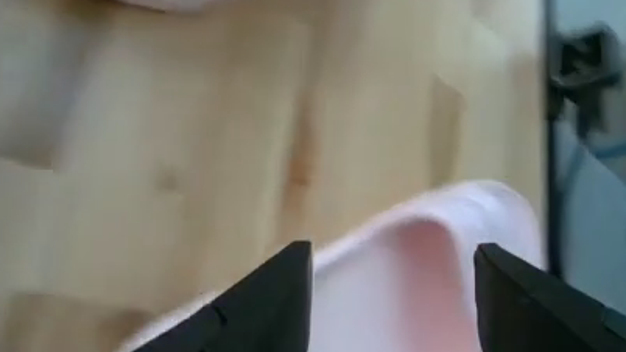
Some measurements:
From where the picture was taken, the surface at <562, 204> is about 0.38 m away.
The segment joining the surface at <485, 170> and the surface at <562, 204> has a length of 0.10 m.
Measured point to point, the surface at <195, 262> and the surface at <622, 13> are 3.82 m apart.
The straight-line distance between the surface at <117, 123> and the surface at <217, 207> is 0.05 m.
The depth of the surface at <117, 123> is 0.20 m.
